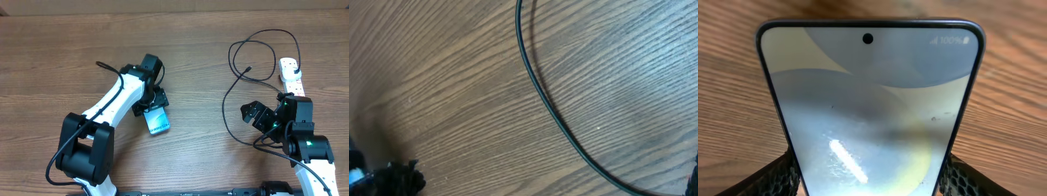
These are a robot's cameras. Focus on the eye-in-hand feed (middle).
(1) Range to the spot at pixel (x=482, y=152)?
Solution: approximately 308 millimeters
(2) Using depth, how far is the spot at pixel (x=412, y=111) from the spot at pixel (x=482, y=152)?
Solution: approximately 119 millimeters
(3) What depth does the camera see the spot at pixel (x=539, y=124) at?
Solution: approximately 266 millimeters
(4) how far away is the spot at pixel (x=640, y=57) from the spot at pixel (x=539, y=124)
Solution: approximately 110 millimeters
(5) Estimate the distance between the camera and the spot at pixel (x=452, y=117).
Solution: approximately 329 millimeters
